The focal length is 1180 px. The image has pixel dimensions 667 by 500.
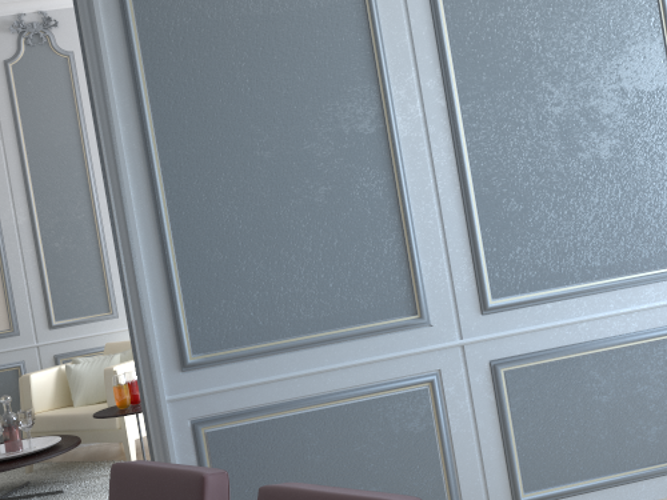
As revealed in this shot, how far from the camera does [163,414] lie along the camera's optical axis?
3.79m

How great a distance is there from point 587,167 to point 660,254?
1.31 ft

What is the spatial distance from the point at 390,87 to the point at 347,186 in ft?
1.17

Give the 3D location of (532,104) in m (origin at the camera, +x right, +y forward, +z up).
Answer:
(0.68, 3.97, 0.49)

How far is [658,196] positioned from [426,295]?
89 cm

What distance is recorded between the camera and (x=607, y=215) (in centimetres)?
401

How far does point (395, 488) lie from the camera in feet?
12.8

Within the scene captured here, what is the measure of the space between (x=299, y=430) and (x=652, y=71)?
1718mm

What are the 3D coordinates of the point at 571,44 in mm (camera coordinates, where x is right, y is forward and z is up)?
(814, 3987, 702)

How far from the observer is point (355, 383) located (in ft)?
12.8

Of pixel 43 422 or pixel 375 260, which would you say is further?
pixel 43 422

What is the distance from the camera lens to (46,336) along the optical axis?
288 inches

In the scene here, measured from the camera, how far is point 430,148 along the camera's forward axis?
3.92 meters

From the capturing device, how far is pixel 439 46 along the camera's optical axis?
154 inches

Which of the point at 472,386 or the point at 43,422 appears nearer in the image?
the point at 472,386

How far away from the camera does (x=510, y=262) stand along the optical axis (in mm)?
3959

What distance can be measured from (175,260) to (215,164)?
13.1 inches

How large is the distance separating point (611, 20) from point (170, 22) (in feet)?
4.90

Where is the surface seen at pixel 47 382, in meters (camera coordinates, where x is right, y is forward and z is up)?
(-1.59, 6.72, -0.73)

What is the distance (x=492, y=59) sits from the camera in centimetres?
395
